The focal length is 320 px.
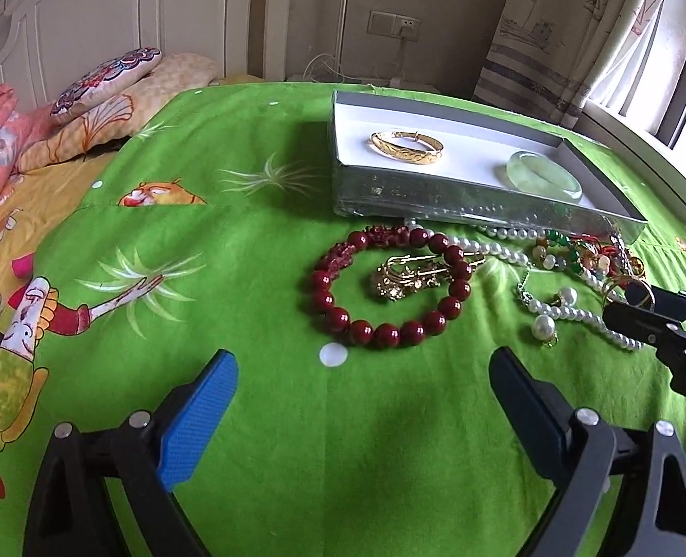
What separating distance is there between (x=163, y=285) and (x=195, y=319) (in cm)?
3.1

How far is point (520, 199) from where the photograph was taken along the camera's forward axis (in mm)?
175

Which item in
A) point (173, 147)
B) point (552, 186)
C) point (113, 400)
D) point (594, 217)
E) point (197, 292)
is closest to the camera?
point (113, 400)

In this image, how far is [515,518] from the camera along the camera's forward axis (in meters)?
0.090

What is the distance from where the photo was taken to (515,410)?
8.3 cm

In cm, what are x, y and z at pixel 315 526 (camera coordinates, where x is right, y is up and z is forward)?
(-1.2, -9.2, 9.1)

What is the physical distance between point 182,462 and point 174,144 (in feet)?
0.907

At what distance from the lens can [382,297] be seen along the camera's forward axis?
15.9cm

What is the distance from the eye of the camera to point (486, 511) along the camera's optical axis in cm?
9.3

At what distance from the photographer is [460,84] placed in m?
0.957

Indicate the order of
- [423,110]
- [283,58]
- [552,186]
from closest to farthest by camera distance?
[552,186], [423,110], [283,58]

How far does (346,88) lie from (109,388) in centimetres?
42.0

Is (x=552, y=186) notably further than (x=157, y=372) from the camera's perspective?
Yes

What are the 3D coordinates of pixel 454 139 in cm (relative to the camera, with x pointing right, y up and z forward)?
(11.1, 14.1, 28.5)

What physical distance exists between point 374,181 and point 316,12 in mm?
982

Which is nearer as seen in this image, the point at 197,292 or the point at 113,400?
the point at 113,400

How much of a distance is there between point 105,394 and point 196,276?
7.9cm

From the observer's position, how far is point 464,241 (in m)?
0.182

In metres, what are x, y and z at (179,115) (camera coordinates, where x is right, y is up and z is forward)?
(-0.191, 0.182, 0.294)

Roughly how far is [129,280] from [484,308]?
0.197m

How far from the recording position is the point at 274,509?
93 millimetres

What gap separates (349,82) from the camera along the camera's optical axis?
835 millimetres

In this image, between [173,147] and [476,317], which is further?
[173,147]
